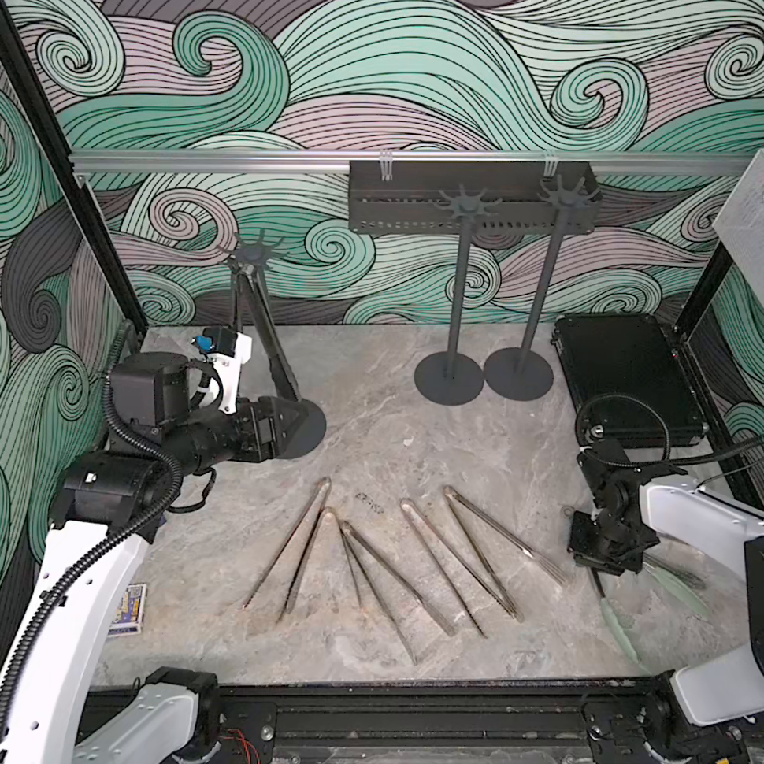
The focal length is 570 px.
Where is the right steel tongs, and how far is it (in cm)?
(411, 526), 94.1 cm
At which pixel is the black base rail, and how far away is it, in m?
(628, 721), 0.750 m
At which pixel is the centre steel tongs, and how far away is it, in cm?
(372, 571), 89.7 cm
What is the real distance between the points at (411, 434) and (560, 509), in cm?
29.0
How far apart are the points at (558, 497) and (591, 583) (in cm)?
15.3
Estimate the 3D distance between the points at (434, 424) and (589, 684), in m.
0.481
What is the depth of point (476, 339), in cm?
123.7
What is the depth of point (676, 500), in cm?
60.5
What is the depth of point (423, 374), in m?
1.160
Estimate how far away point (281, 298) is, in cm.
123.8
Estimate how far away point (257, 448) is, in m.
0.601
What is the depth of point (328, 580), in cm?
88.3
